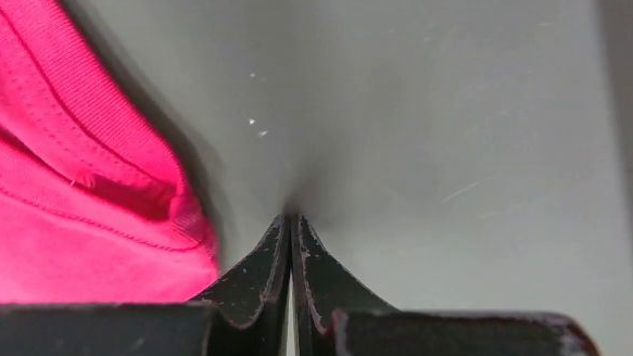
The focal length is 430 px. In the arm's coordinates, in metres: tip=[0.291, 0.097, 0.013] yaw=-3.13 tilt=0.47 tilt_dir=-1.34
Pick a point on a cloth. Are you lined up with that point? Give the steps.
Cloth: at (78, 207)
Where the gripper would land: (291, 220)
Offset right in the picture ~ -0.073 m
Offset up in the picture ~ 0.006 m
Picture right, in the arm's axes = (cos(yaw), sin(yaw)) = (cos(-3.13), sin(-3.13)) = (-1.000, -0.012)
Picture up, in the arm's axes = (-sin(yaw), cos(yaw)) = (0.012, -1.000)
Move = offset right * picture right + offset up * picture up = -0.073 * (-1.000, -0.012) + 0.006 * (0.012, -1.000) = (0.073, -0.005) m
Target = tip + move = (0.291, 0.097) + (0.073, -0.005) = (0.364, 0.092) m
Distance to move = sqrt(0.073**2 + (-0.005)**2) = 0.073 m
Lined up (within 0.02 m)? 0.073 >= 0.02, so no
